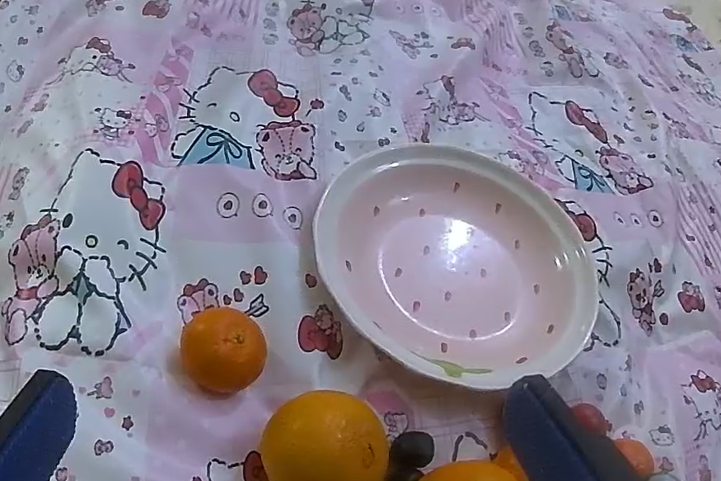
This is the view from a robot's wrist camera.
- To reach the small tangerine, which way would the dark grape need to slide across the image, right or left?
= left
- Would a 20 millimetres gap between the fingers be too small for the small tangerine?
= yes
- Using the dark grape as the origin, is the small tangerine up or down along the image's vertical axis?
= up
